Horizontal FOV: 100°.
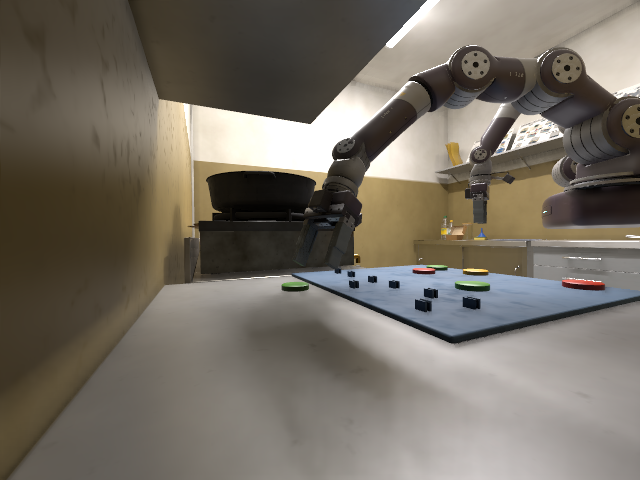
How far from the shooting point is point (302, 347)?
23.6 cm

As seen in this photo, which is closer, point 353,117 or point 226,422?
point 226,422

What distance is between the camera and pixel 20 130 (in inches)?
4.89

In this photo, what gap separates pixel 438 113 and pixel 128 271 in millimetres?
3840

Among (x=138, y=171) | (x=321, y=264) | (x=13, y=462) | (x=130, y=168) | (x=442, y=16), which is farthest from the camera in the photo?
(x=442, y=16)

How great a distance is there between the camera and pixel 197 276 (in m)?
0.687

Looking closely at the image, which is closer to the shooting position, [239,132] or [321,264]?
[321,264]

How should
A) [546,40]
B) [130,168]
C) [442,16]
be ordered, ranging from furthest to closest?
[546,40] → [442,16] → [130,168]

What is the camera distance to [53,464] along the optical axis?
0.381 feet

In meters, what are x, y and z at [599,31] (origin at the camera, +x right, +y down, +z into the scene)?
(2.180, -1.626, 2.112)

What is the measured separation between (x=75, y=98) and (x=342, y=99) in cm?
300.4

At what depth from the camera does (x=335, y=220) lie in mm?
480

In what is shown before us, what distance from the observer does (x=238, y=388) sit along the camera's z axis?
17.3cm

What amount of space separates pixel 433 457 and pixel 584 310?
337 mm

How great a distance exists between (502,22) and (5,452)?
3091 mm

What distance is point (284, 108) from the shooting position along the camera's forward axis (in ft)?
1.913

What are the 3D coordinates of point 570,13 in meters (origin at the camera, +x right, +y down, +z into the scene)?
(1.877, -1.697, 2.029)

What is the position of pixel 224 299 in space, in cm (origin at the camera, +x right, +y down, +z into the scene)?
(-15.0, 9.3, 42.5)

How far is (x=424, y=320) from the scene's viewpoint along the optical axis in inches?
11.11

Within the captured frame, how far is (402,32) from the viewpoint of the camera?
2112mm

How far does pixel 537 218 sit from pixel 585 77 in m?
2.546

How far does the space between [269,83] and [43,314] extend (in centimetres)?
47.6

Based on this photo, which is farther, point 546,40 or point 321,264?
point 546,40
